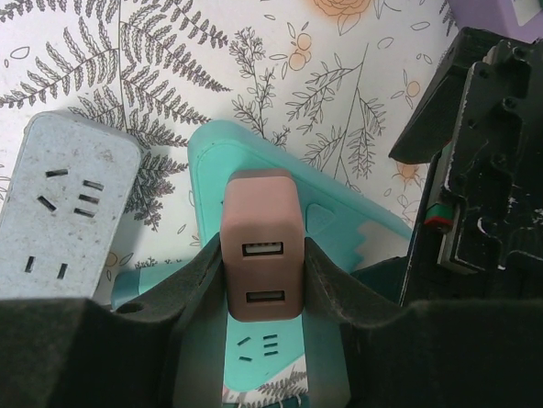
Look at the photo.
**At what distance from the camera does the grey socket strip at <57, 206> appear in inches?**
I'd say 5.9 in.

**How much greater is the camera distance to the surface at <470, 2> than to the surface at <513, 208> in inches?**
Around 3.8 in, I think.

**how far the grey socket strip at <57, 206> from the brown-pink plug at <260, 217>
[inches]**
They're about 3.6 in apart.

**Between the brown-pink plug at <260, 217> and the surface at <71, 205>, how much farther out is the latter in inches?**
by 1.4 in

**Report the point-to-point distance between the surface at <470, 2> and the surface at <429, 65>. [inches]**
Approximately 1.5 in.

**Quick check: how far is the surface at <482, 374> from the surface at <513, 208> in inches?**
roughly 3.3 in

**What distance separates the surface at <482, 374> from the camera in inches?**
About 1.2 in.

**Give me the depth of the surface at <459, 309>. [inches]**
It's roughly 1.4 in from the lens.

